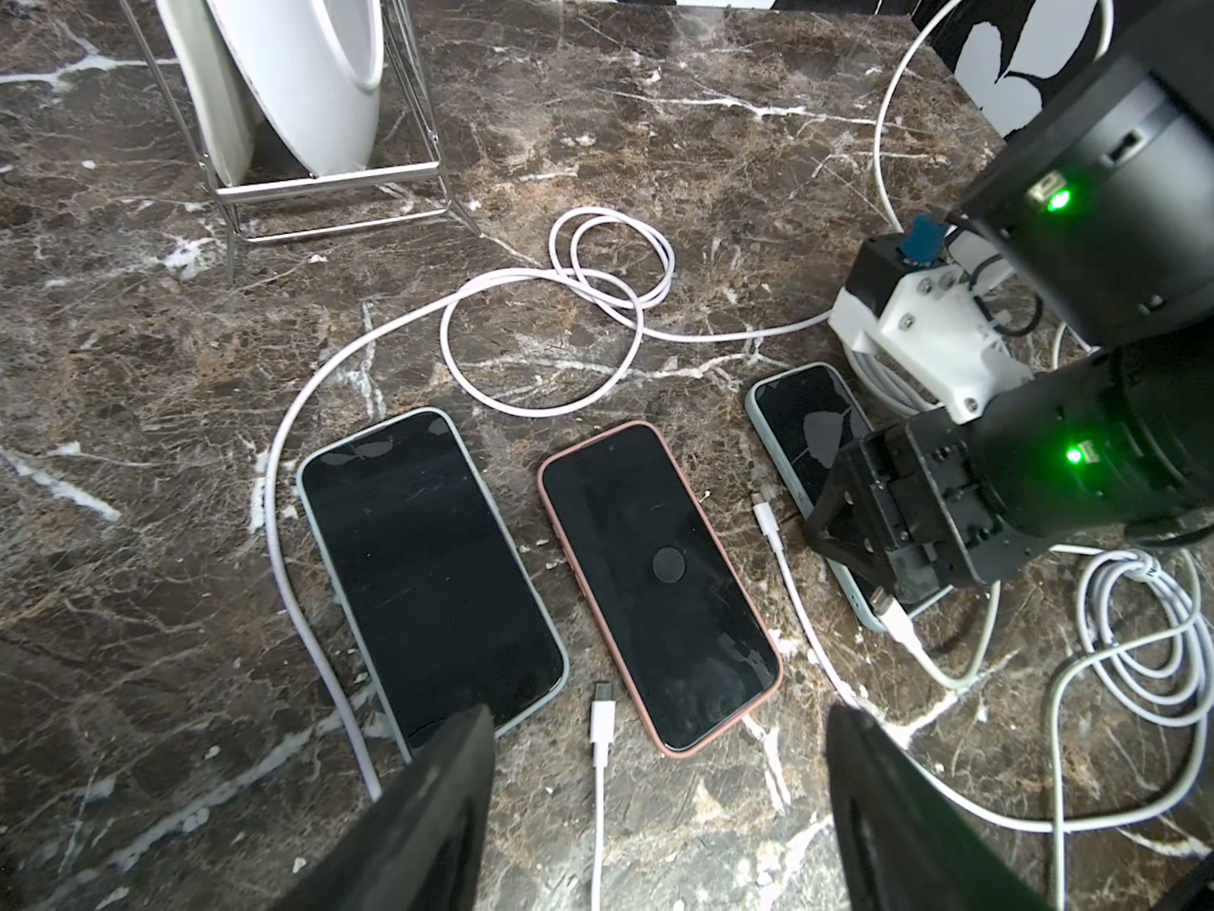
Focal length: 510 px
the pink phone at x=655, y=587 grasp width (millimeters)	75
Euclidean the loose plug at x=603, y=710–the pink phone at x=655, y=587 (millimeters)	58
